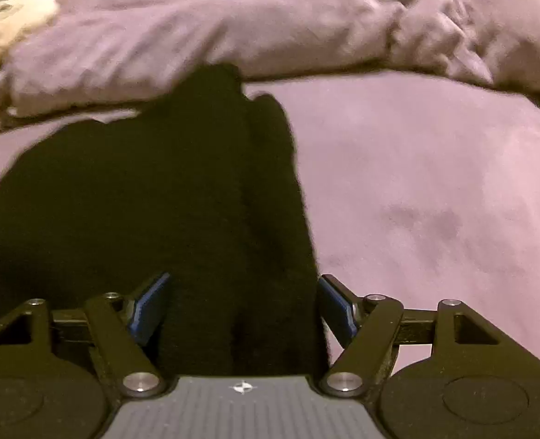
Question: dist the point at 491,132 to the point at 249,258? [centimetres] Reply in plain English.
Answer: Straight-line distance, the point at 491,132 to the point at 249,258: 34.8 centimetres.

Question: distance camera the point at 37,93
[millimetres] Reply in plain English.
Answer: The point at 37,93 is at a depth of 429 millimetres.

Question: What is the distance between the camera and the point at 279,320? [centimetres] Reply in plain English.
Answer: The point at 279,320 appears at a camera distance of 14.2 centimetres.

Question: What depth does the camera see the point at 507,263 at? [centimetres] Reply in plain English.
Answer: The z-distance from the camera to the point at 507,263 is 21.8 centimetres.

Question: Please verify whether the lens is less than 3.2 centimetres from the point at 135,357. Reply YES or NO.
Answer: NO.

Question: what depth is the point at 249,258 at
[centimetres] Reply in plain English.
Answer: The point at 249,258 sits 15.9 centimetres from the camera.

